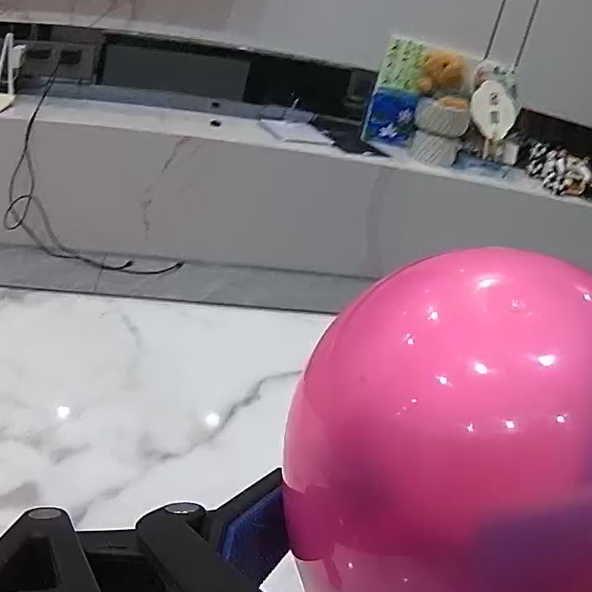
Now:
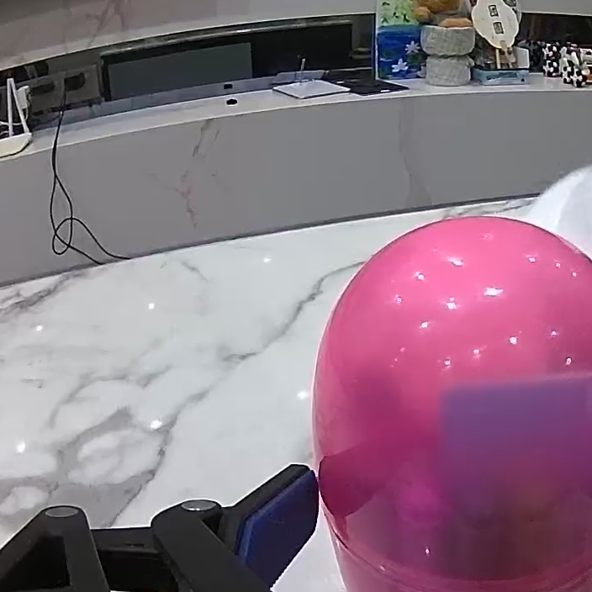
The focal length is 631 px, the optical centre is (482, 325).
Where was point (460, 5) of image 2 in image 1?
[463, 86]
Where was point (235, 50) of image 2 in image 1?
[233, 67]
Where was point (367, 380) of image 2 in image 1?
moved
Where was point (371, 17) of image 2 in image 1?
[373, 73]
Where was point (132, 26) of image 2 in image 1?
[140, 17]
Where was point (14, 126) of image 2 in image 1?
[0, 83]
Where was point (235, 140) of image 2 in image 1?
[208, 163]
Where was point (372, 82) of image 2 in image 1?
[357, 141]
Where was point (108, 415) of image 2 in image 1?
[15, 485]
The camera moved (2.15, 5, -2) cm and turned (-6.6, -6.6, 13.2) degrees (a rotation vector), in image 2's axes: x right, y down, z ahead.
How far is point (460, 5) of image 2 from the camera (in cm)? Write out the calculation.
Same point in image 1: (463, 86)
Lens distortion: too large to triangulate
Estimated depth ~ 155.9 cm
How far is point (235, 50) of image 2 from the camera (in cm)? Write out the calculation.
Same point in image 1: (233, 67)
Lens distortion: too large to triangulate
Estimated depth ~ 146.9 cm
